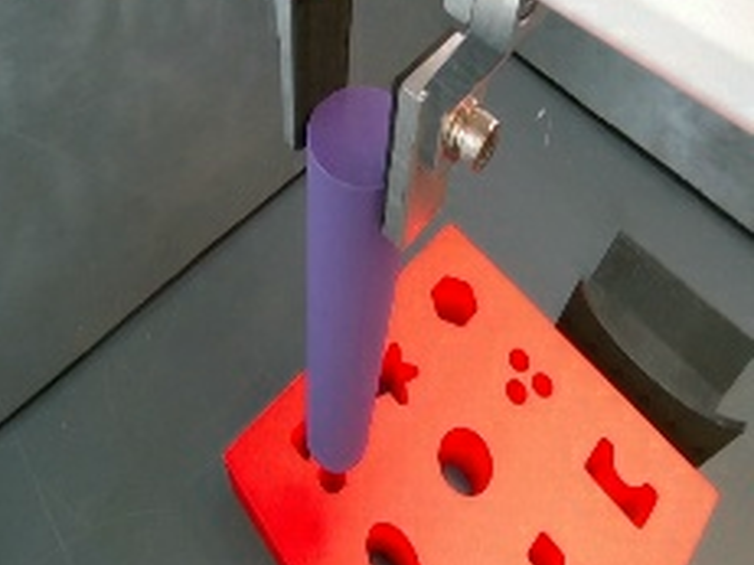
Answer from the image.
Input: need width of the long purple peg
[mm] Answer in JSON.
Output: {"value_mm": 31}
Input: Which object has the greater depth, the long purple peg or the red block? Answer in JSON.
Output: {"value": "red block"}
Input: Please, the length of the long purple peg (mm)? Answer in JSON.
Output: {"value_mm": 159}
